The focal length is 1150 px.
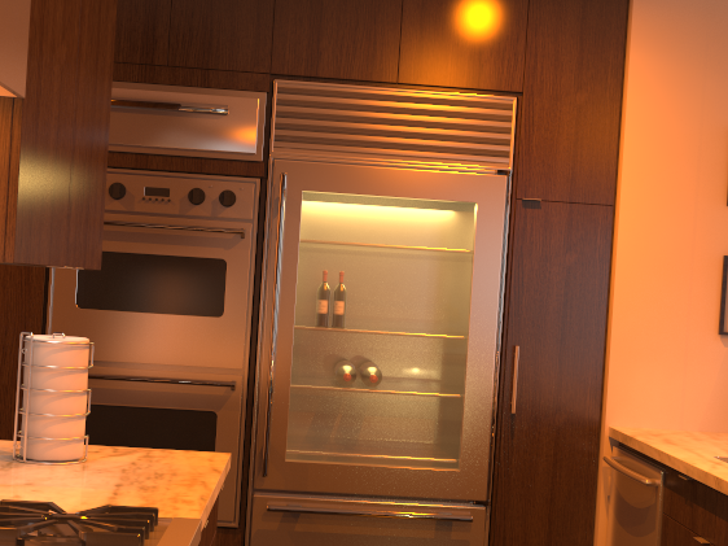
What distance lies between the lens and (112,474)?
8.49 ft

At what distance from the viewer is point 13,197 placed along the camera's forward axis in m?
2.13

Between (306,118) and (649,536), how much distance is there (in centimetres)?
194

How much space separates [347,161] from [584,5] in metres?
1.08

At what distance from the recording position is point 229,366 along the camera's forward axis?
168 inches

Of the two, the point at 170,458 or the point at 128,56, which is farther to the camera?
the point at 128,56

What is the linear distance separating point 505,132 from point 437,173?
31cm

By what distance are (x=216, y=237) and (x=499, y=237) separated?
1.06 metres

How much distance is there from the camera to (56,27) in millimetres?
2360

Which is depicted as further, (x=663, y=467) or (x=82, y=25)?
(x=663, y=467)

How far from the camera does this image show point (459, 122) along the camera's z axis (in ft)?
14.2

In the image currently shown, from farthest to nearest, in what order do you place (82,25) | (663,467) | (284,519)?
(284,519) → (663,467) → (82,25)

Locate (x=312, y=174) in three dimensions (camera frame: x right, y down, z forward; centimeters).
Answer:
(-19, -37, 429)

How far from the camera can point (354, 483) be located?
428 cm

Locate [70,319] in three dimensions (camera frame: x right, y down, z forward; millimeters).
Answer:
(-1084, 173, 4252)

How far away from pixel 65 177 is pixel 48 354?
43 centimetres

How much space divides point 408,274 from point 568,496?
1038 millimetres

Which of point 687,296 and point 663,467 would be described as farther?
point 687,296

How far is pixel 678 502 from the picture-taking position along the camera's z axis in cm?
354

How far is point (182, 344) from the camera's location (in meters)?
4.27

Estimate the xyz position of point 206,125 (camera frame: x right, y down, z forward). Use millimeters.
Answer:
(-583, -546, 4278)

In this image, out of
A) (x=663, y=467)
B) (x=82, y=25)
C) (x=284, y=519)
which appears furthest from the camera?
(x=284, y=519)

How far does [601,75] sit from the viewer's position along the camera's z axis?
4366 millimetres
